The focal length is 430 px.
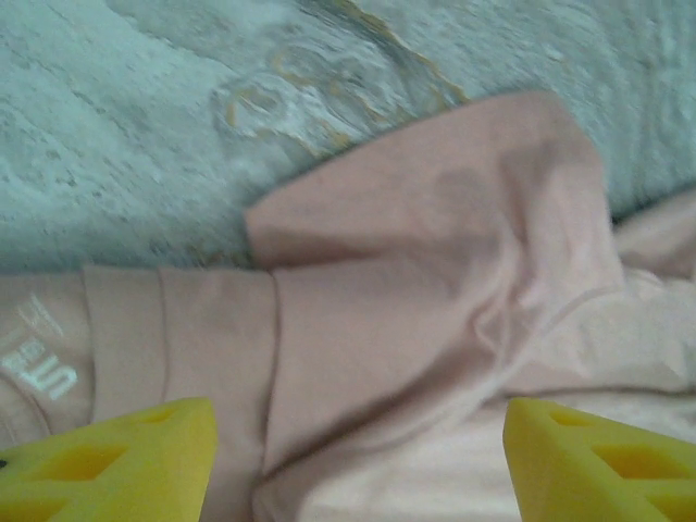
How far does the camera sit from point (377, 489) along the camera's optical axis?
0.790 feet

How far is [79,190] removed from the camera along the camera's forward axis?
14.7 cm

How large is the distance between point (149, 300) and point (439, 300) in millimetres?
124

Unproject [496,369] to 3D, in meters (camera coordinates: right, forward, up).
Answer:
(0.071, 0.210, -0.053)

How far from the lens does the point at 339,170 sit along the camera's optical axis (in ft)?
0.596

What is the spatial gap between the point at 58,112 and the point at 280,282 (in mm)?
95

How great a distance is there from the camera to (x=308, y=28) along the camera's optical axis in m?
0.162

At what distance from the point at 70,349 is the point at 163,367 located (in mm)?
32

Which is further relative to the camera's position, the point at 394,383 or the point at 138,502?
the point at 394,383

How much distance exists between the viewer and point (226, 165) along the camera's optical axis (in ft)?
0.538

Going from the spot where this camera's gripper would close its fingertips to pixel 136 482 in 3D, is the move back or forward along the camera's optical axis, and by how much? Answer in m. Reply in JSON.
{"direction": "back", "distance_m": 0.030}

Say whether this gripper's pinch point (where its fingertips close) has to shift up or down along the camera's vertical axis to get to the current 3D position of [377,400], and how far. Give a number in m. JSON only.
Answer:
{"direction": "down", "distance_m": 0.029}

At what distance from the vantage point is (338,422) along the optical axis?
19.3cm

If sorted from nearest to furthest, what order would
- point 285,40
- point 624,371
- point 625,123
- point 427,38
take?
1. point 285,40
2. point 427,38
3. point 625,123
4. point 624,371

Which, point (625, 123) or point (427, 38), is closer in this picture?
point (427, 38)

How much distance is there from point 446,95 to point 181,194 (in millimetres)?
122

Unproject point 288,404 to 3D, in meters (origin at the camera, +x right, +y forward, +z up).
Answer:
(-0.028, 0.183, -0.061)

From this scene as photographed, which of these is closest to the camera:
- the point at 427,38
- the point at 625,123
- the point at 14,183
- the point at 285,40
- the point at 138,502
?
the point at 138,502

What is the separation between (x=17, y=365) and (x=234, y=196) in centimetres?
9.4

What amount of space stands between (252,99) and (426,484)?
233 mm

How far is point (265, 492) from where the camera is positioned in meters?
0.192

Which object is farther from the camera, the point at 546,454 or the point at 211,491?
the point at 211,491

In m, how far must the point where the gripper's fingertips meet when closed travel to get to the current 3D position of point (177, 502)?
0.038

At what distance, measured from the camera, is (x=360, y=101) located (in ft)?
0.583

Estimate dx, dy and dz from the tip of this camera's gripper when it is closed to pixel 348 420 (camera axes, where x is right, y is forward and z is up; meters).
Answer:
(-0.004, 0.101, -0.037)

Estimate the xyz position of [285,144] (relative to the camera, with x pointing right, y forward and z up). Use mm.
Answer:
(-27, 170, 47)

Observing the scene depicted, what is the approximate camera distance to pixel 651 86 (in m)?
0.241
